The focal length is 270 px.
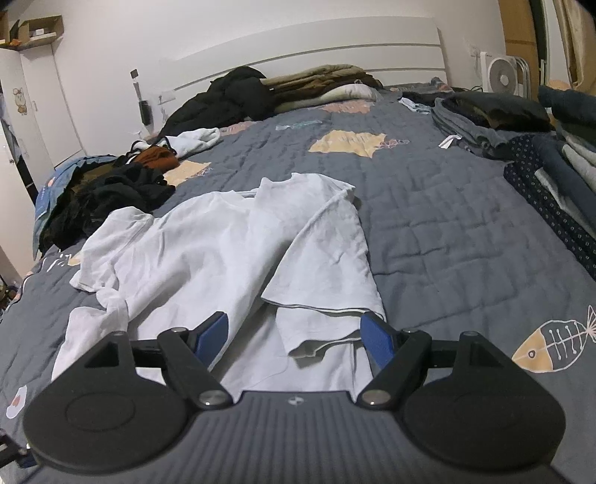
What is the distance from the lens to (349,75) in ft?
4.08

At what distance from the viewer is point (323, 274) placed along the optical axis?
275mm

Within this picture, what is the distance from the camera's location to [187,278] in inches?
13.89

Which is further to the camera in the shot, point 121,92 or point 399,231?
point 121,92

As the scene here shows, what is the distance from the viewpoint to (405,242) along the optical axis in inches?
13.48

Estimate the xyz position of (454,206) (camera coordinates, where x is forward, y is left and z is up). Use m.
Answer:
(0.376, -0.249, 0.067)

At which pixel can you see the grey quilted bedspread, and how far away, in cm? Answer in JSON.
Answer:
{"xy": [447, 231], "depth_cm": 33.8}

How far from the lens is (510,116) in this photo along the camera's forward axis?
0.43 meters

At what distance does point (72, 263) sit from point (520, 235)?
0.87 metres

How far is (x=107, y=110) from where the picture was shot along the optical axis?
165.4 centimetres

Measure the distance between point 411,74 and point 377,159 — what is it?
1.26 m

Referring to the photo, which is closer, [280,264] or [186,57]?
[280,264]

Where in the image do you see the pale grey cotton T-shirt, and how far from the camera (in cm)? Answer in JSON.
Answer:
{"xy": [231, 246], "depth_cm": 37.4}

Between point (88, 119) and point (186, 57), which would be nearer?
point (186, 57)

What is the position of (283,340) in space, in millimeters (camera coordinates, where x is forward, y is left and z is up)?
(236, 10, -80)

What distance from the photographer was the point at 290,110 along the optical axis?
1246 mm

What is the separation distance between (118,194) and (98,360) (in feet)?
1.81

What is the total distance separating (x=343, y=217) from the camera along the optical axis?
0.35 meters

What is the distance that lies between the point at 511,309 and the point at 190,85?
1960 mm
